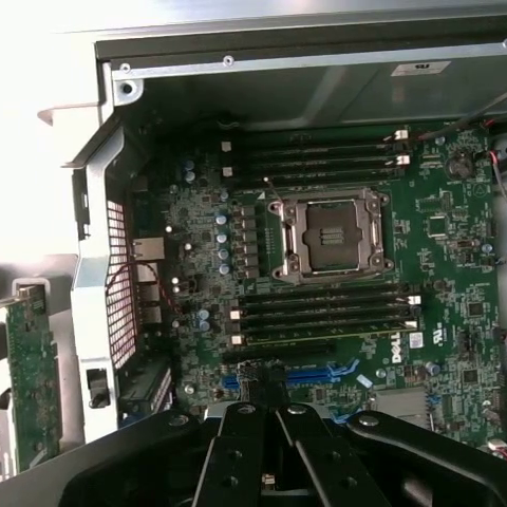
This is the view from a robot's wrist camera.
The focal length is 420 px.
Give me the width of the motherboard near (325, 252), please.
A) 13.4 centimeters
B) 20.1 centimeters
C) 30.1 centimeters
C
